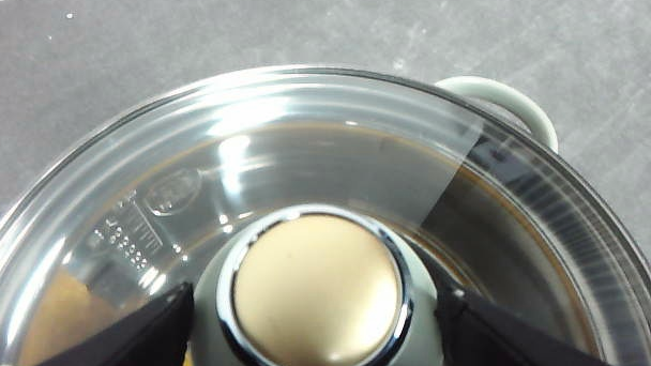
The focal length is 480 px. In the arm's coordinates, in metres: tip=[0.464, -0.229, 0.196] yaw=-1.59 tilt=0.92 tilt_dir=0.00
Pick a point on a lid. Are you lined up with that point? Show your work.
Lid: pixel (129, 218)
Going straight down, the gripper lands at: (316, 296)
Error right in the image ≈ -0.081 m
Error up in the image ≈ 0.055 m
Image right, in the arm's axes = (cos(yaw), sin(yaw)) = (cos(-1.59), sin(-1.59)) = (-0.019, -1.000)
Image up, in the arm's axes = (-sin(yaw), cos(yaw)) = (1.000, -0.019)
Move = error right × image right + error up × image up = -0.081 × (-0.019, -1.000) + 0.055 × (1.000, -0.019) = (0.057, 0.080) m
Target = tip + move = (0.464, -0.229) + (0.057, 0.080) = (0.521, -0.149) m
Distance to move = √(0.057² + 0.080²) = 0.098 m
Lined up (within 0.02 m)? 0.098 ≥ 0.02, so no
